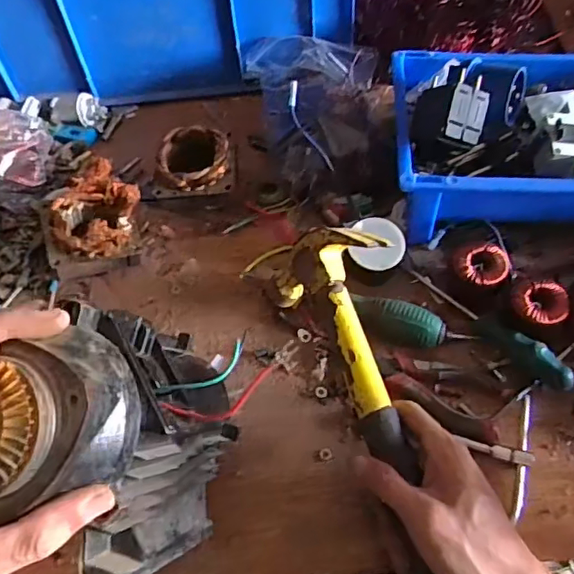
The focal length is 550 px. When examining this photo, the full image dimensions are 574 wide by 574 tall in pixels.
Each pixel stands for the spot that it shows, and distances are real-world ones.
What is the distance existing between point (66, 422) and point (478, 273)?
0.352 metres

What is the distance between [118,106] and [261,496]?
0.508 metres

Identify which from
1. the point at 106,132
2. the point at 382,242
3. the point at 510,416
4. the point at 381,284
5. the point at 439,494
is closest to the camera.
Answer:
the point at 439,494

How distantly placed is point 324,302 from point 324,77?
0.288m

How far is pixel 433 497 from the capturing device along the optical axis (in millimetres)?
343

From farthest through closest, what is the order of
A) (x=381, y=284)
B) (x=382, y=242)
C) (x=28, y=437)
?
(x=381, y=284), (x=382, y=242), (x=28, y=437)

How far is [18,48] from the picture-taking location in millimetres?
645

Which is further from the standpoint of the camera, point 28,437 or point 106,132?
point 106,132

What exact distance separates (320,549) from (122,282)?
0.305 metres

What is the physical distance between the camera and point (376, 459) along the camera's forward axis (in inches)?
14.60

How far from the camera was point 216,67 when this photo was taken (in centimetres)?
68.6

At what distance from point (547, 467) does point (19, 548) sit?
34.9 centimetres

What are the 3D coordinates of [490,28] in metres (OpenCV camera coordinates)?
(0.254, -0.322, 0.668)

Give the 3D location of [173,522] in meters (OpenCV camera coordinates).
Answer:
(-0.065, 0.135, 0.326)

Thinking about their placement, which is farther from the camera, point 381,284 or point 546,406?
point 381,284

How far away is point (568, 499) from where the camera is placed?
398 millimetres

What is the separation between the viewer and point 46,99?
0.674m

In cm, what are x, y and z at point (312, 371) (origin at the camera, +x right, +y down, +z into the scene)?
(2.2, 7.2, 47.1)

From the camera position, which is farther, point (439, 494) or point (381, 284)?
point (381, 284)

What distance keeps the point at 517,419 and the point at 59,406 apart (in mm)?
340

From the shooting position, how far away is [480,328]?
474 mm

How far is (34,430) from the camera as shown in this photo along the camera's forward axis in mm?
233

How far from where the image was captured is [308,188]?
59.0 centimetres
